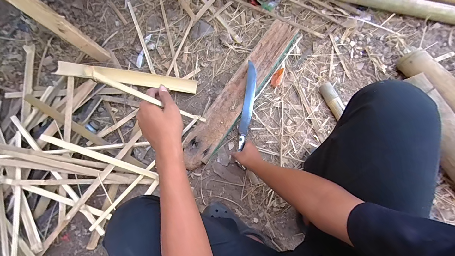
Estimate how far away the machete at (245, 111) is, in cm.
72.3
